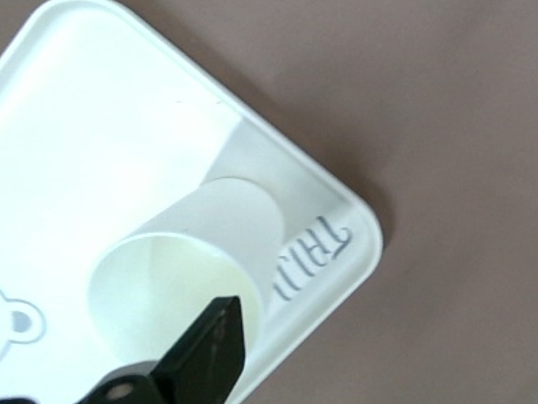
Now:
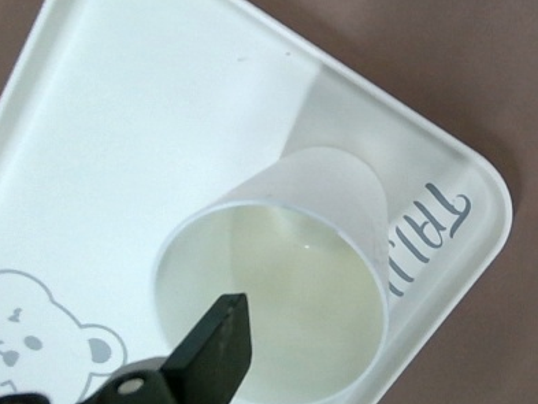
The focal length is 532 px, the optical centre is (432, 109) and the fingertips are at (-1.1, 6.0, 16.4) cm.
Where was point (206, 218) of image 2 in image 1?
[133, 242]
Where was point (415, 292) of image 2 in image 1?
[300, 299]
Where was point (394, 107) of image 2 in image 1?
[298, 158]
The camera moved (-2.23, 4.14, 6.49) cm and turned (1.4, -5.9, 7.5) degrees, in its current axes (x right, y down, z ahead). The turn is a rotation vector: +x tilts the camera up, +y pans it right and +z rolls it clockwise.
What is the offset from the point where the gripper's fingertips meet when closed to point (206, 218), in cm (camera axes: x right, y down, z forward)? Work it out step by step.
Match in image 1: (133, 242)
Lens distortion: small
Corrected for the turn = (133, 242) rotated by (-1.4, 5.9, -7.5) degrees = (219, 282)
Shift in y = 282 - 218 = 64 px
Pixels from centre = 282 - 109 = 173 px
Depth = (focal length · move down - pixels from centre · move ahead) / shift = (532 · 4.14 - 173 · 6.49) / 64 = (2202.48 - 1122.77) / 64 = 1079.71 / 64 = 16.9 cm
Right of the camera = (x - centre x) · depth / focal length = (206 - 432) · 16.9 / 532 = -7.2 cm
Down from the camera = (y - centre y) · depth / focal length = (218 - 109) · 16.9 / 532 = 3.5 cm
From the fingertips = (right, down, depth) - fingertips = (-7.2, 3.5, 16.9) - (-1.1, 6.0, 16.4) = (-6.1, -2.5, 0.5) cm
Between the fingers? no
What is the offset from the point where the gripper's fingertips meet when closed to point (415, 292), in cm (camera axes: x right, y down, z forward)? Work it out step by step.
Match in image 1: (300, 299)
Lens distortion: small
Corrected for the turn = (300, 299) rotated by (-1.4, 5.9, -7.5) degrees = (382, 322)
Shift in x = 382 - 415 = -33 px
Pixels from centre = 382 - 432 = -50 px
Depth = (focal length · move right - pixels from centre · move ahead) / shift = (532 · (-2.23) - (-50) · 6.49) / (-33) = (-1186.36 - (-324.5)) / (-33) = -861.86 / (-33) = 26.1 cm
Right of the camera = (x - centre x) · depth / focal length = (415 - 432) · 26.1 / 532 = -0.8 cm
Down from the camera = (y - centre y) · depth / focal length = (292 - 109) · 26.1 / 532 = 9.0 cm
From the fingertips = (right, down, depth) - fingertips = (-0.8, 9.0, 26.1) - (-1.1, 6.0, 16.4) = (0.3, 3.0, 9.7) cm
Between the fingers? no
